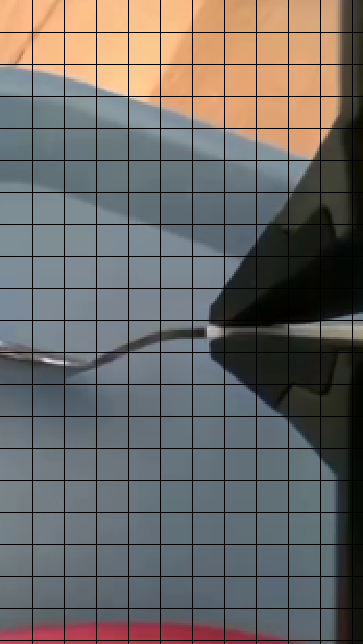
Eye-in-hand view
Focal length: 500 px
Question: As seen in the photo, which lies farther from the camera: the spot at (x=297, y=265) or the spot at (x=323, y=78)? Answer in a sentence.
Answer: The spot at (x=323, y=78), it's more distant.

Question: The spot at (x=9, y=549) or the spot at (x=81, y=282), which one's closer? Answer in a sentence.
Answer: It looks like the spot at (x=9, y=549) is nearer.

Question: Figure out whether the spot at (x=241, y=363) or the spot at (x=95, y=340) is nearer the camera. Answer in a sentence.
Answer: The spot at (x=241, y=363) is the nearer one.

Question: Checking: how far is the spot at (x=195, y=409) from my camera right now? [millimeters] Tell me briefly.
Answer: Estimated at 124 mm.

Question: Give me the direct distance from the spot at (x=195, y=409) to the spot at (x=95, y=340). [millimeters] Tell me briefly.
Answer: Roughly 31 mm in a straight line.

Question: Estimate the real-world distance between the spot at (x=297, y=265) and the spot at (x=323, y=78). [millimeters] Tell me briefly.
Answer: About 144 mm.

